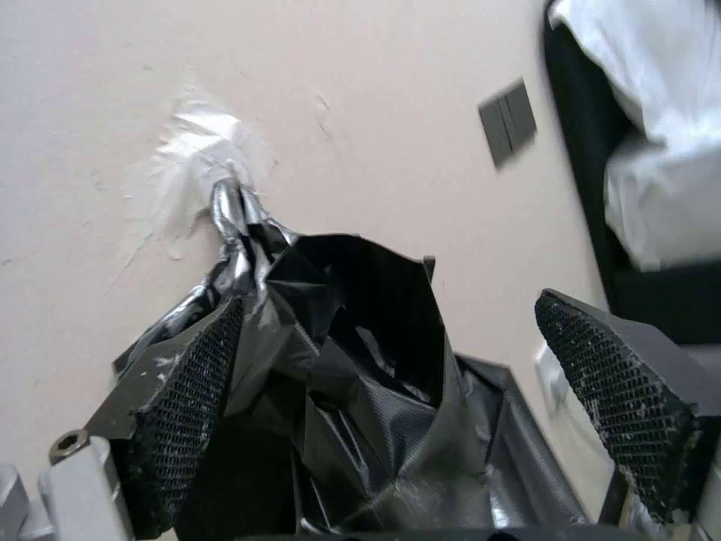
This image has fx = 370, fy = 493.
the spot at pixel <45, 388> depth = 11.6in
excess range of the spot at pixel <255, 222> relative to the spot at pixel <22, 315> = 3.7in
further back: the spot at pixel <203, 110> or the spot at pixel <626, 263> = the spot at pixel <626, 263>
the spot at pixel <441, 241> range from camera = 23.4in
